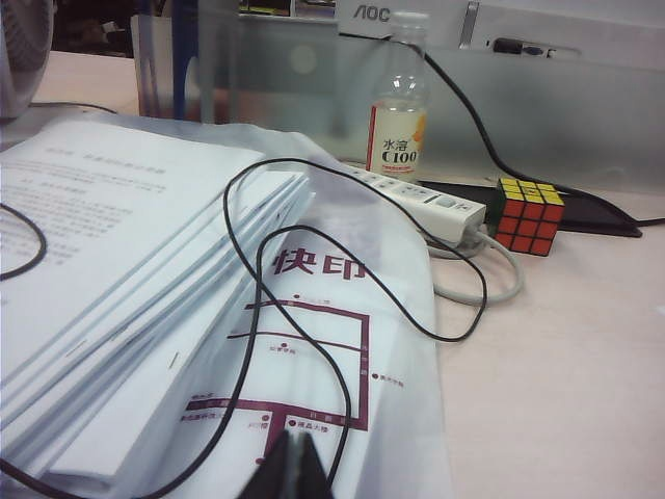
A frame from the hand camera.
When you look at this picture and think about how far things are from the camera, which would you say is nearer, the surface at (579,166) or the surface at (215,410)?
the surface at (215,410)
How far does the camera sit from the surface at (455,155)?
66.8 cm
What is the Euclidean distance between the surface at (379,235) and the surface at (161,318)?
22.1 cm
